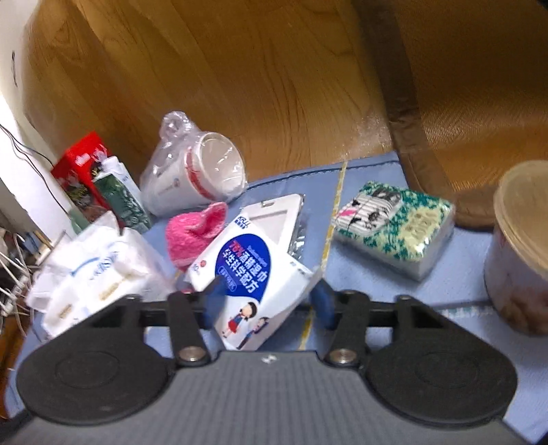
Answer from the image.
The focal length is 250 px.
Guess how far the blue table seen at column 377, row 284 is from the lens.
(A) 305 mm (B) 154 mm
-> B
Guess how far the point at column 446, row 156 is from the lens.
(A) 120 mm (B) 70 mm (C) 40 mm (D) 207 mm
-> D
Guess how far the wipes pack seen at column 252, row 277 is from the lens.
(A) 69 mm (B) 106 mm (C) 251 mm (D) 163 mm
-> D
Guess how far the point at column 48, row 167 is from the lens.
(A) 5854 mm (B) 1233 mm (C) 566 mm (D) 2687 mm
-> C
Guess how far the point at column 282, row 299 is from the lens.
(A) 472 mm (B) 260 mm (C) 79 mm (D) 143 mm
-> D
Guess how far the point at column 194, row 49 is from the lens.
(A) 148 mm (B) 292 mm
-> B
